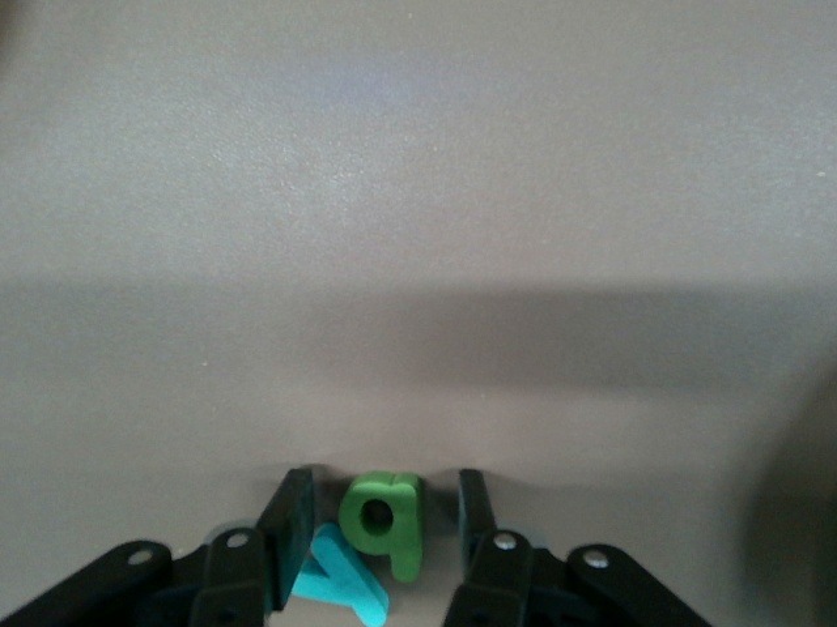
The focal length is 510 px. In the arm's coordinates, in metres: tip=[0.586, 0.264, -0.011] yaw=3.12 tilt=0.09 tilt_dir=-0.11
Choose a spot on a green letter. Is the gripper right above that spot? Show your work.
Green letter: at (385, 520)
Where the gripper would land: (388, 499)
Gap right in the image: about 0.000 m
Gap up in the image: about -0.004 m
Image right, in the arm's axes = (cos(yaw), sin(yaw)) = (cos(3.12), sin(3.12)) = (-1.000, 0.022)
Image up, in the arm's axes = (-sin(yaw), cos(yaw)) = (-0.022, -1.000)
Move = gap right * image right + gap up * image up = 0.000 * (-1.000, 0.022) + (-0.004) * (-0.022, -1.000) = (0.000, 0.004) m
Goal = tip + move = (0.586, 0.264) + (0.000, 0.004) = (0.586, 0.268) m
Distance to move = sqrt(0.000^2 + 0.004^2) = 0.004 m
Lined up (within 0.02 m)? 0.004 < 0.02, so yes
